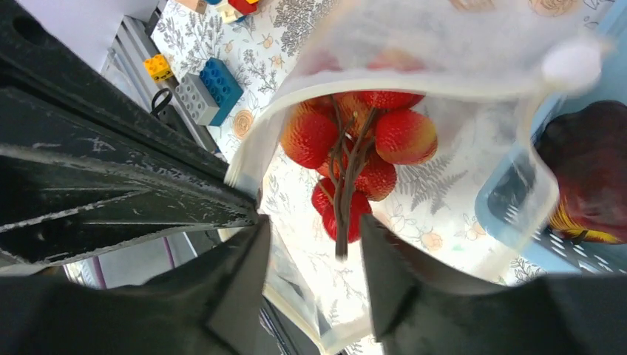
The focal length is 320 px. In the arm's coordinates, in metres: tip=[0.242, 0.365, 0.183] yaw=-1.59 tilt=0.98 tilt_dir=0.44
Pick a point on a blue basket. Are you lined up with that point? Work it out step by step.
Blue basket: at (560, 257)
Spot straight below the gripper: (421, 194)
Error right in the picture ≈ 0.100 m
Error up in the picture ≈ -0.025 m
Picture right, in the arm's axes = (cos(yaw), sin(yaw)) = (cos(-1.59), sin(-1.59)) = (-0.019, -1.000)
Picture up, in the arm's axes = (-sin(yaw), cos(yaw)) = (1.000, -0.019)
Move = error right · picture right + error up · picture up = 0.100 · (-0.019, -1.000) + (-0.025) · (1.000, -0.019) = (-0.027, -0.100) m
Goal = tip + move = (0.242, 0.365) + (-0.027, -0.100) = (0.215, 0.265) m
Length of the move = √((-0.027)² + (-0.100)²) = 0.104 m
Lined up (within 0.02 m)? 0.104 ≥ 0.02, so no
